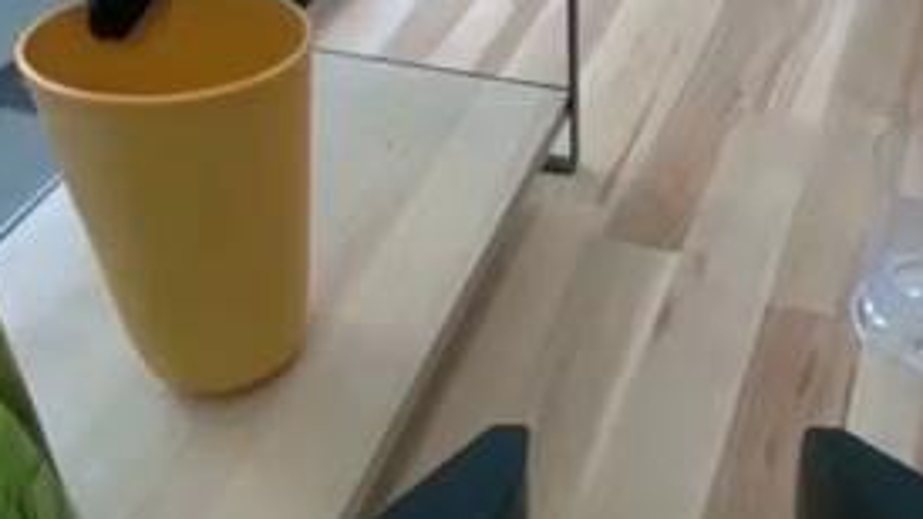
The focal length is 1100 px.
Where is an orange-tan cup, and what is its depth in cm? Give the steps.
Location: (176, 109)
Endpoints: (69, 188), (308, 188)
Size in pixels = 308 - 69 = 239 px
True size ≈ 7.1 cm
Depth = focal length · true size / size in pixels = 1100 · 7.1 / 239 = 32.7 cm
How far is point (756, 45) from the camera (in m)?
0.639
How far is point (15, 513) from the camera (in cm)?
28.5
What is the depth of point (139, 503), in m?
0.364
